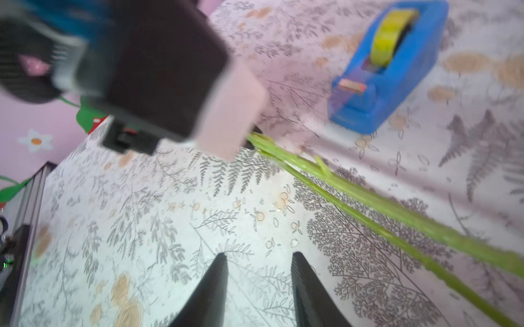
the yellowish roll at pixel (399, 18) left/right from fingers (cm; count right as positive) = 11.7
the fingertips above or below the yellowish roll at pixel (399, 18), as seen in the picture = below
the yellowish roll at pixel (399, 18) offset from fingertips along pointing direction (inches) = 5.0
